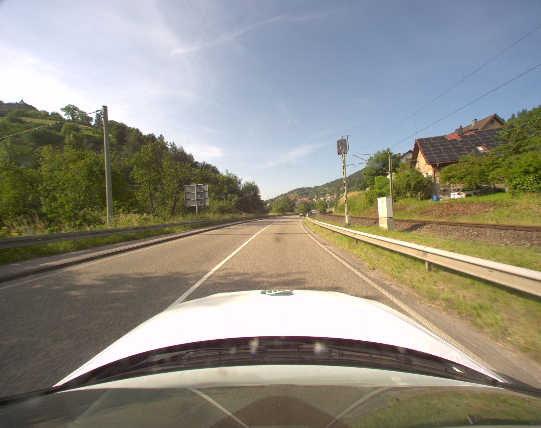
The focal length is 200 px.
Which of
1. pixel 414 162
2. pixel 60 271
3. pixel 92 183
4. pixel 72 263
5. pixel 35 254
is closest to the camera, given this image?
pixel 60 271

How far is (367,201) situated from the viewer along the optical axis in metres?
36.3

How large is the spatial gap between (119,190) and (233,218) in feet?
46.4

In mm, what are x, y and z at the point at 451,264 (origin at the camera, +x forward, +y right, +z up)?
(3581, 3137, -900)

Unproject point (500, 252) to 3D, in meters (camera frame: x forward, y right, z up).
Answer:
(4.83, 5.40, -0.94)

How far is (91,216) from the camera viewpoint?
52.4 ft

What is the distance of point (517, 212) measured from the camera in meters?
12.3

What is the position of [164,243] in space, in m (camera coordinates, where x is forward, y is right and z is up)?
(10.16, -5.49, -1.52)

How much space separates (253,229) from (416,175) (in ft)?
81.2

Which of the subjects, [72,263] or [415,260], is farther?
[72,263]

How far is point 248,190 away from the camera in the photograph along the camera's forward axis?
160 ft

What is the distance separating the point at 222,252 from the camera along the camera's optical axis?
801 cm

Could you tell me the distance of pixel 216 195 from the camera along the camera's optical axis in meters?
41.8

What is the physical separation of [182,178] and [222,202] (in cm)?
1101

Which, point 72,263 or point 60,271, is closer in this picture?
point 60,271

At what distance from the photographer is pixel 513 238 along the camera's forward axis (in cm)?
614

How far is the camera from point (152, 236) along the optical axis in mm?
12141

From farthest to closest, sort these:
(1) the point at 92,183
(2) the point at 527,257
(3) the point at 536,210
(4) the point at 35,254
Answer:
(1) the point at 92,183 > (3) the point at 536,210 > (4) the point at 35,254 > (2) the point at 527,257

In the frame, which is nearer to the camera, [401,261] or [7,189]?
[401,261]

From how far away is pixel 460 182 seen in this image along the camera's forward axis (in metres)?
22.8

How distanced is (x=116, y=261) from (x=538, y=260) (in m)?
10.6

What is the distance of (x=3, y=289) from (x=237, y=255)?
5243 mm

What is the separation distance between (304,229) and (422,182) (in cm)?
2049
